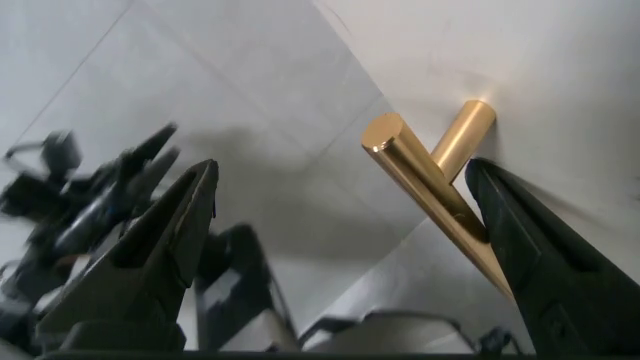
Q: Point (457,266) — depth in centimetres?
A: 77
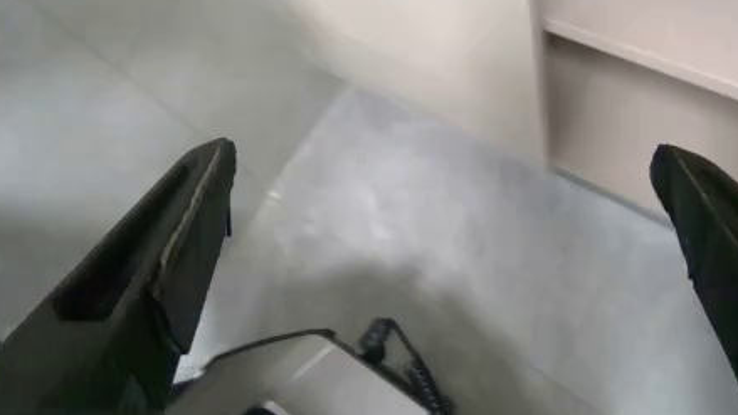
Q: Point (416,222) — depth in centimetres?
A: 87
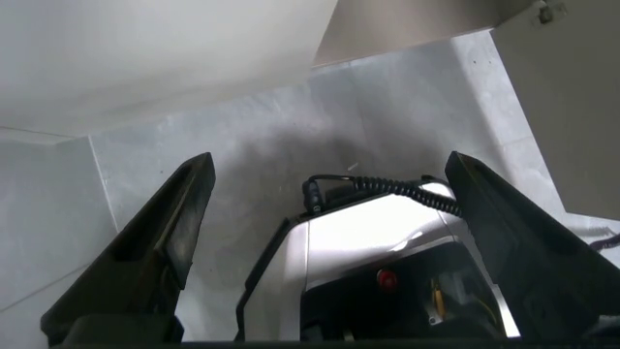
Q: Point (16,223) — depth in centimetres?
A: 40
